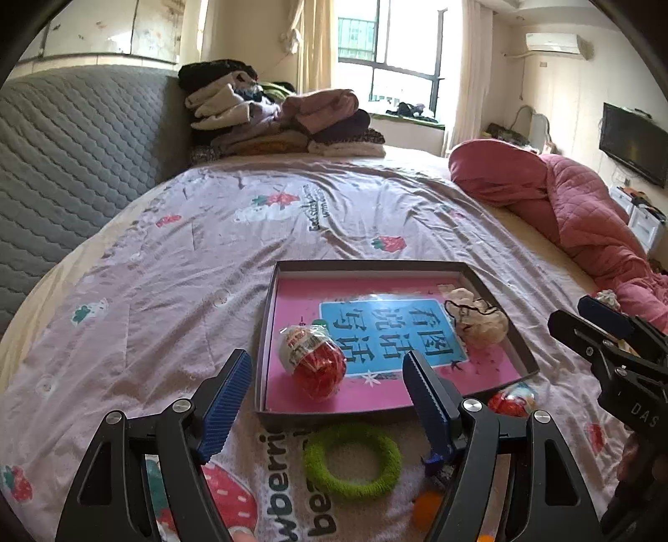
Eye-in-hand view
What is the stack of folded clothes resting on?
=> the bed
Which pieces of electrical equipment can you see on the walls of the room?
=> an air conditioner and a TV
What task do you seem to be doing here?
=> Sorting small items on the bed into or out of a shallow box.
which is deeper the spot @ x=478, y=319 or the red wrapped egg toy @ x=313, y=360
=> The spot @ x=478, y=319 is further.
